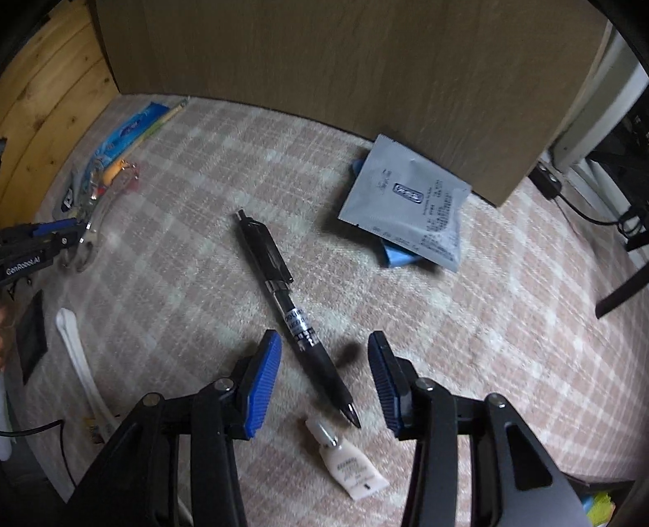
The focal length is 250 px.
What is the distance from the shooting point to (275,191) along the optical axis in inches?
6.18

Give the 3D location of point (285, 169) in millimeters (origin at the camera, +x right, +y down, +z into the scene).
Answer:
(-26, -64, 162)

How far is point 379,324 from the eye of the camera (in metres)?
0.130

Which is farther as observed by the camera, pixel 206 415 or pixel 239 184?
pixel 239 184

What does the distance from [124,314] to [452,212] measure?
229 millimetres

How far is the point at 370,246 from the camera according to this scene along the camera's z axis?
0.143m

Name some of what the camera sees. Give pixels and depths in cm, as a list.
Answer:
- tube (352,465): 10.4 cm
- plain wood-grain cabinet panel (323,58): 12.9 cm
- pen (294,317): 12.8 cm
- plaid-patterned carpet (507,305): 12.8 cm

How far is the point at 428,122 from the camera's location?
5.25 inches

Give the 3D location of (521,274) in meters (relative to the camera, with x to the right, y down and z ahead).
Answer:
(0.133, 0.006, 0.133)

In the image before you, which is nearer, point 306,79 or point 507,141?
point 507,141

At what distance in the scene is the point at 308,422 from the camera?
11.3 centimetres

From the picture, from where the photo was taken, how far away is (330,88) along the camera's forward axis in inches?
5.80

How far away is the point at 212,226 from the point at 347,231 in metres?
0.087

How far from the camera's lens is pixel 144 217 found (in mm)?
159

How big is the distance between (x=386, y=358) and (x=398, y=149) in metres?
0.125

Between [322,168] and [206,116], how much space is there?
0.134 meters

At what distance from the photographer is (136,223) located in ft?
0.519

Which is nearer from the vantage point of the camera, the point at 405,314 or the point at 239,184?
the point at 405,314
